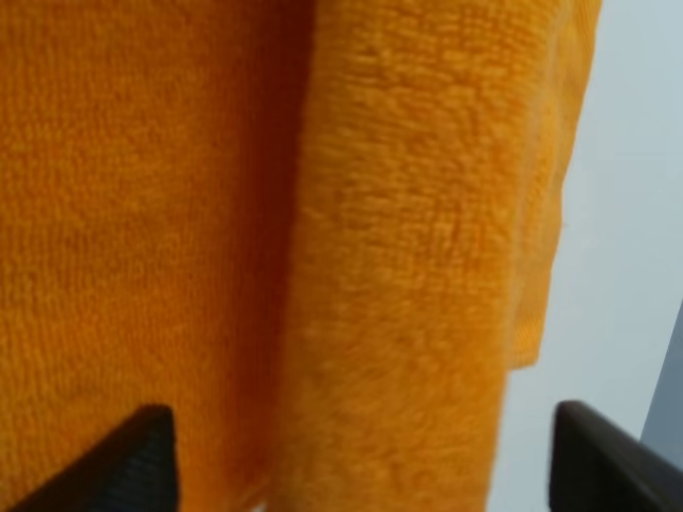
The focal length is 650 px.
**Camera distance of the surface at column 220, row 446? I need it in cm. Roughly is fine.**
That's 13 cm.

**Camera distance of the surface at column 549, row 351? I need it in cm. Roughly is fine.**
That's 26 cm.

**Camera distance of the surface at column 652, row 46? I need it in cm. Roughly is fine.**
That's 23 cm.

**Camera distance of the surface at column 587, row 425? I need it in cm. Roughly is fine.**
That's 10 cm.

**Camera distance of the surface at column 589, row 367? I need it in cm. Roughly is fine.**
That's 28 cm.

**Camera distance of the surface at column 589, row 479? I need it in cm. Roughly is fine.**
That's 10 cm.

